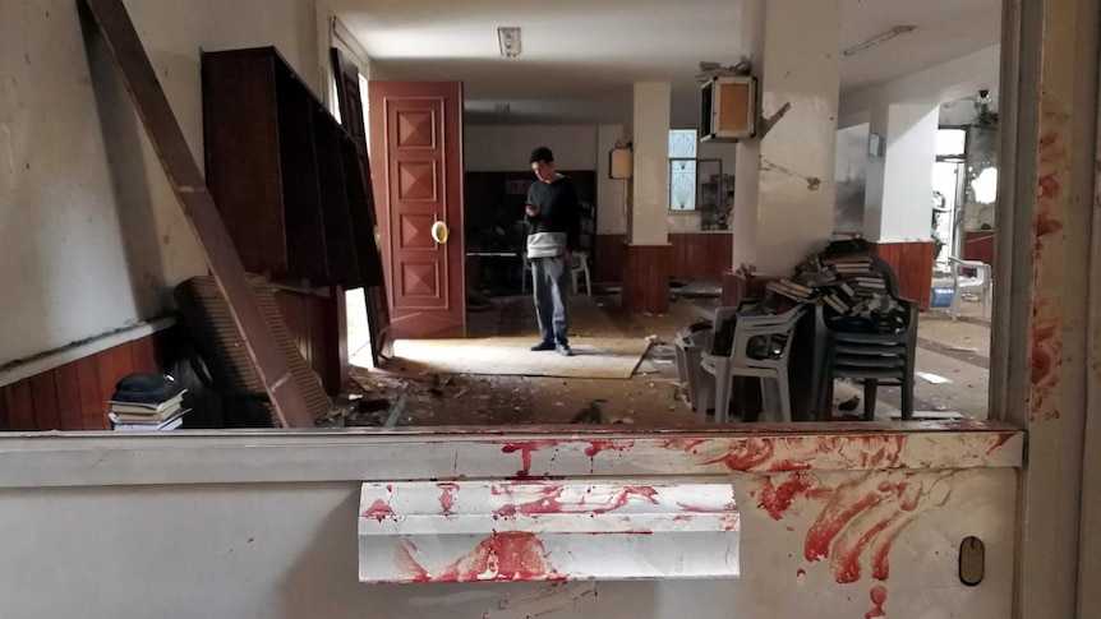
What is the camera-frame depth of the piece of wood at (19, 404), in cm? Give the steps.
Edge pixels: (17, 381), (17, 430)
Physical size across the view ≈ 10.8 cm
Size in pixels = 430 − 381 = 49 px
Focal length ≈ 770 px
Depth = focal length × physical size / size in pixels = 770 × 10.8 / 49 = 169.7 cm
